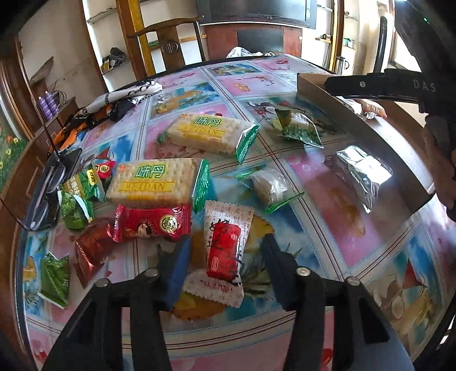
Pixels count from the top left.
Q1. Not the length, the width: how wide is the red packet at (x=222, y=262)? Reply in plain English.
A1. Just about 18 mm.

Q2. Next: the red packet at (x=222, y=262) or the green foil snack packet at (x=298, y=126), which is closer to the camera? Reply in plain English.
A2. Going with the red packet.

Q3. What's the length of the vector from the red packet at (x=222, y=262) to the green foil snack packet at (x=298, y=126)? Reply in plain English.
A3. My estimate is 157 mm.

